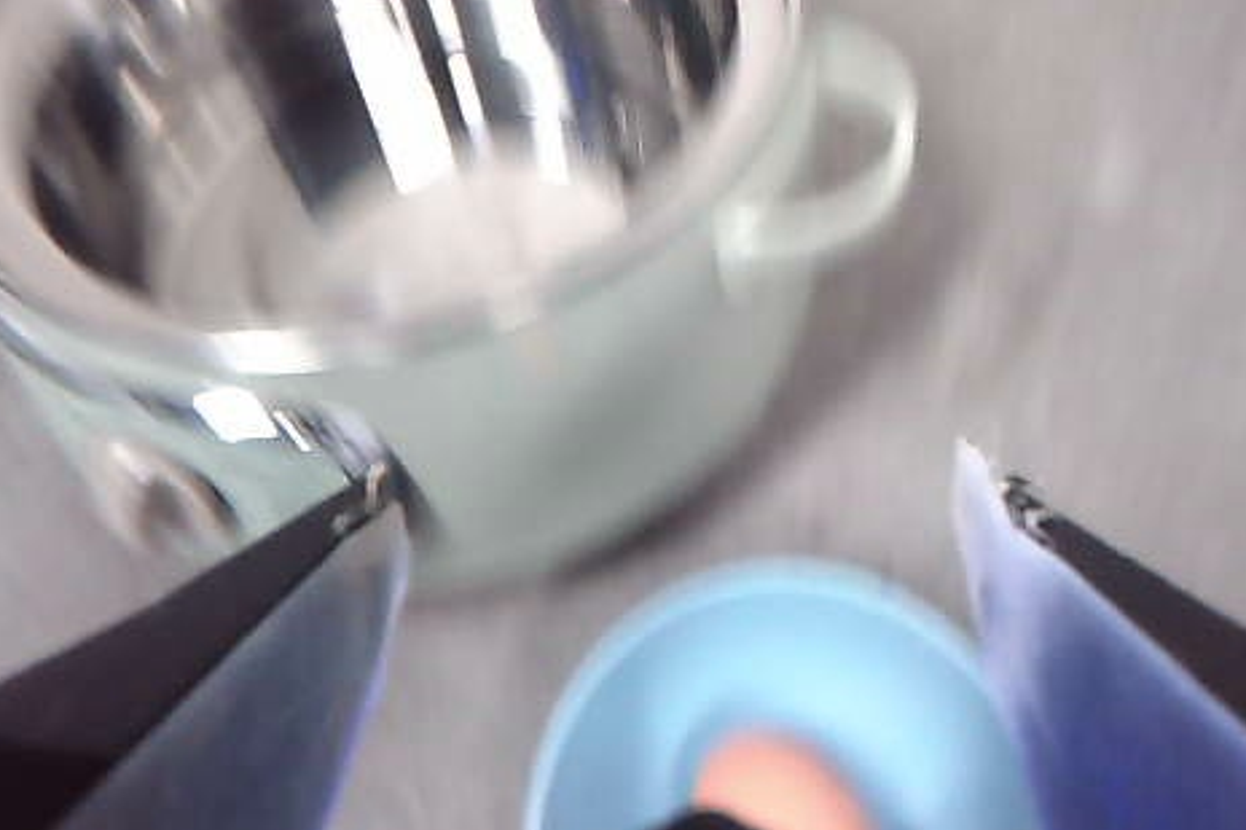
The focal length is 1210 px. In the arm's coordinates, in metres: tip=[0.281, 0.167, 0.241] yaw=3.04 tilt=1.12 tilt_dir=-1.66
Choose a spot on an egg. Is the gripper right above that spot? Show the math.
Egg: pixel (790, 809)
Where the gripper would land: below the picture
Offset right in the picture ≈ 0.020 m
Offset up in the picture ≈ 0.032 m
Picture right, in the arm's axes = (cos(yaw), sin(yaw)) = (cos(3.04), sin(3.04)) = (-0.995, 0.101)
Picture up, in the arm's axes = (-sin(yaw), cos(yaw)) = (-0.101, -0.995)
Move = offset right · picture right + offset up · picture up = 0.020 · (-0.995, 0.101) + 0.032 · (-0.101, -0.995) = (-0.023, -0.030) m
Goal = tip + move = (0.281, 0.167) + (-0.023, -0.030) = (0.258, 0.137) m
Length of the move = √((-0.023)² + (-0.030)²) = 0.038 m
Lined up (within 0.02 m)? 0.038 ≥ 0.02, so no
